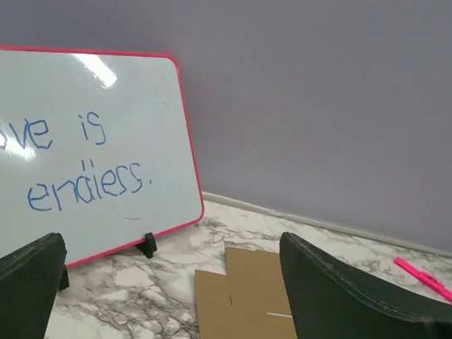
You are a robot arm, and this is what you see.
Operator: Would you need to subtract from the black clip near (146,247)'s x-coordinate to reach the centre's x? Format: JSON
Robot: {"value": "no"}
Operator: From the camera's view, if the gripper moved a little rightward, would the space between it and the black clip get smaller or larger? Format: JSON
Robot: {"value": "larger"}
